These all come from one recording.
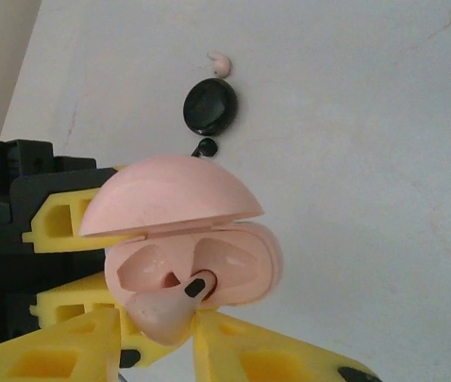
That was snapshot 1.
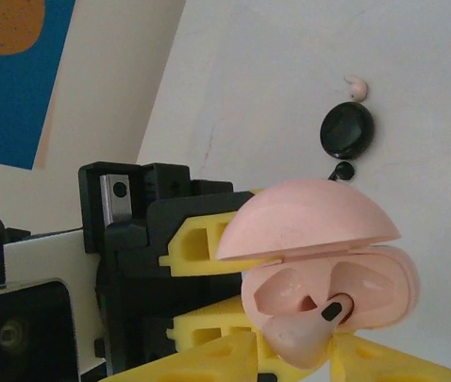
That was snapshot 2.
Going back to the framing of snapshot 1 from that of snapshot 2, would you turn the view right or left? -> right
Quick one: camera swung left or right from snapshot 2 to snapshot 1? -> right
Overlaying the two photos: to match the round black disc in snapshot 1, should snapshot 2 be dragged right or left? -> left
